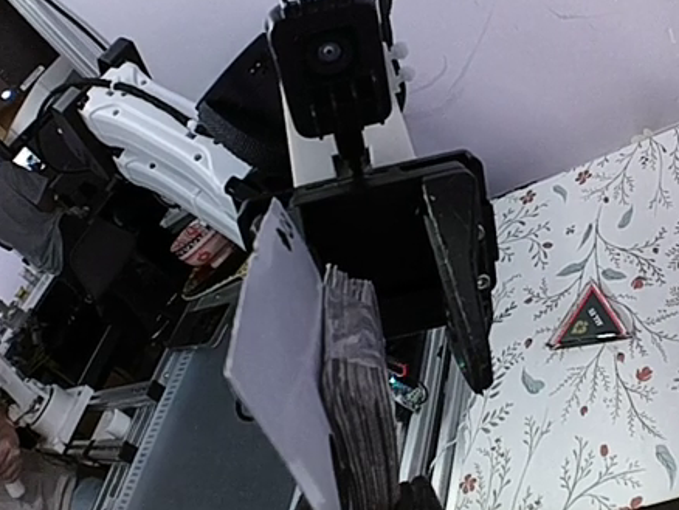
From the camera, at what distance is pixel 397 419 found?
44.8 cm

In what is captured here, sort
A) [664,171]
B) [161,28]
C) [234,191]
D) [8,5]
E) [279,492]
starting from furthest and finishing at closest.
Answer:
[8,5]
[161,28]
[279,492]
[664,171]
[234,191]

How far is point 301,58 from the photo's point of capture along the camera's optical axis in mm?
159

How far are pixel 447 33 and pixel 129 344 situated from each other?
2933mm

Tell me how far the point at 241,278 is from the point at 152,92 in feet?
1.551

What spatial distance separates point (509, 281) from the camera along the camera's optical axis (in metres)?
0.468

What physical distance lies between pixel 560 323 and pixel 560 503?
0.488ft

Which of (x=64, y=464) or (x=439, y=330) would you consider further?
(x=64, y=464)

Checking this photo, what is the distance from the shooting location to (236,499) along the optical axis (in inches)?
20.25

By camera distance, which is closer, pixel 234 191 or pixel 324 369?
pixel 324 369

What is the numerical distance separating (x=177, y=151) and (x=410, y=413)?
0.290 meters

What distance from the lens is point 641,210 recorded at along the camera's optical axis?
0.406 m

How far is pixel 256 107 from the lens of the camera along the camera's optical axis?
259 mm

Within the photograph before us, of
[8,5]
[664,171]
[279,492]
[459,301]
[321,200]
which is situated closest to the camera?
[459,301]

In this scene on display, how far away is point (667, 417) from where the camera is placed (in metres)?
0.285

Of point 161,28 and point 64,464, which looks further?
point 64,464

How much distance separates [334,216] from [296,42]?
67mm

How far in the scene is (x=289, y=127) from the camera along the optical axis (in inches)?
8.24

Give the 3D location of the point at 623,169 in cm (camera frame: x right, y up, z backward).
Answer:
(27.1, 7.9, -44.8)

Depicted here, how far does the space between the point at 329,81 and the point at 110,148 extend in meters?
0.344

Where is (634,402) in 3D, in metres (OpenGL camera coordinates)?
(0.197, -0.102, -0.308)

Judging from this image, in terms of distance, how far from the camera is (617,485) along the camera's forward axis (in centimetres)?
28.0

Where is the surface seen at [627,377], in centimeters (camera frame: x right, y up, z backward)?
(19.9, -8.8, -32.5)
